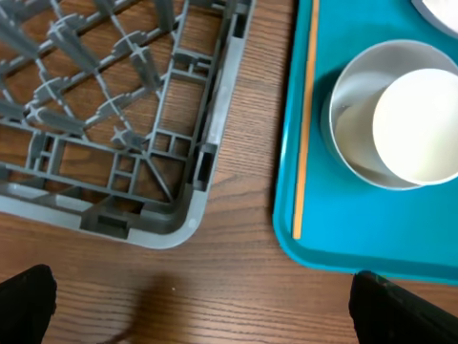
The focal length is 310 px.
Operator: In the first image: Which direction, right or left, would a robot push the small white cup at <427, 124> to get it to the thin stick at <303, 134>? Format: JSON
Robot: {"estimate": "left"}
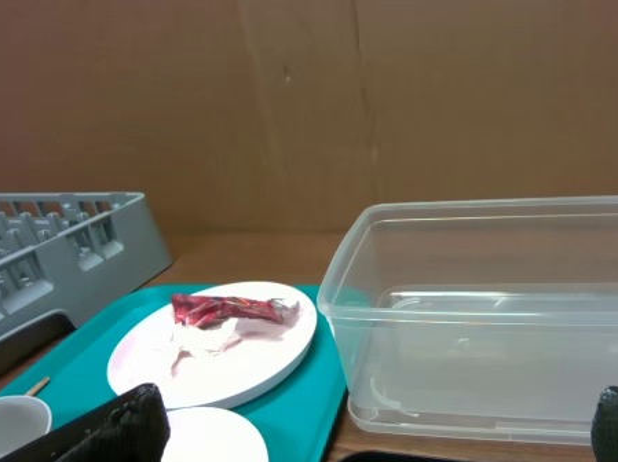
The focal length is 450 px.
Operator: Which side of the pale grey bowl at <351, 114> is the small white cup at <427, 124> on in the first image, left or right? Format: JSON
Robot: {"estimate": "right"}
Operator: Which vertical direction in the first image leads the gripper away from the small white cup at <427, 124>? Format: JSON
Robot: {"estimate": "down"}
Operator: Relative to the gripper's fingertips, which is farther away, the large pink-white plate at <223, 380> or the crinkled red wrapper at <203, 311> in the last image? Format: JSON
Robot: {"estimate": "crinkled red wrapper"}
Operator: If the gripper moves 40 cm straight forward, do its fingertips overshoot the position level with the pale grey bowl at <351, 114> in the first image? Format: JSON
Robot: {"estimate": true}
